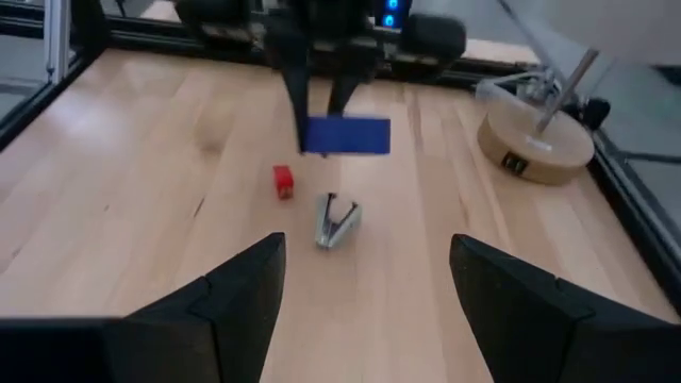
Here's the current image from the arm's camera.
Need depth of the surface at (421, 352) from the camera. Approximately 28.3 cm.
Where along the depth axis is the surface at (614, 227), counting from the camera? Its depth is about 39.6 cm.
How far from the surface at (421, 352) is the surface at (177, 168)? Around 31.3 cm, point to point.
